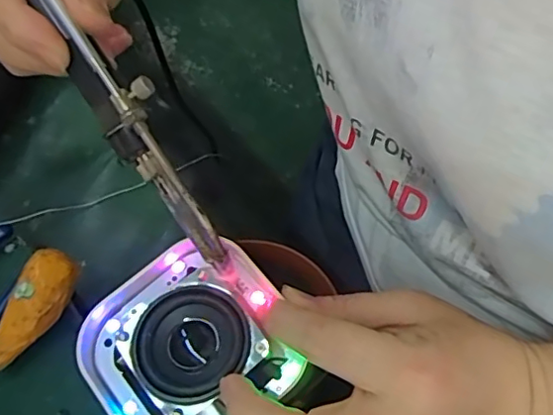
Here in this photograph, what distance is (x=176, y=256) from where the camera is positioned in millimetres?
281

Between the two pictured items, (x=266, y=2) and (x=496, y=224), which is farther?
(x=266, y=2)

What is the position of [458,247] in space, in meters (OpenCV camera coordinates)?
(0.097, 0.021, 0.298)

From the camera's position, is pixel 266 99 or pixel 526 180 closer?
pixel 526 180

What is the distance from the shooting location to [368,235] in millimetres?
390

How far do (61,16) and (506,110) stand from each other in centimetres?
17.1

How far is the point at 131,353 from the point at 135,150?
87mm

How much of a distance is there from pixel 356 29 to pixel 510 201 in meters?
0.100

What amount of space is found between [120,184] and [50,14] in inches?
5.60

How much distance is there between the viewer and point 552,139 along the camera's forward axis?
178 mm

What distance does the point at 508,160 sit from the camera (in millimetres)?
191

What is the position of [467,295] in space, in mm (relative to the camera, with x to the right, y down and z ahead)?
(115, 53, 337)

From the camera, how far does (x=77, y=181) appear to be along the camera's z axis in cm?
37.6

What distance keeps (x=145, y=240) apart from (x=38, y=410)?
0.108m

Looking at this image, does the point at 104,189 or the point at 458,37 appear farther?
the point at 104,189

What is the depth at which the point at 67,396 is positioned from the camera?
29.1cm

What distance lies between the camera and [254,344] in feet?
0.810

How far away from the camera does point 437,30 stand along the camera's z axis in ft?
0.679

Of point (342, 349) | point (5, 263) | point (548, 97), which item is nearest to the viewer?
point (548, 97)

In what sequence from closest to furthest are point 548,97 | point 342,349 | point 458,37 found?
point 548,97, point 458,37, point 342,349

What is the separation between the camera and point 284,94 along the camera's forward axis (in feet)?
4.204

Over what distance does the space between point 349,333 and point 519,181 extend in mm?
86

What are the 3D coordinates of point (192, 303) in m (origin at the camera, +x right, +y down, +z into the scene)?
(-0.037, 0.043, 0.260)
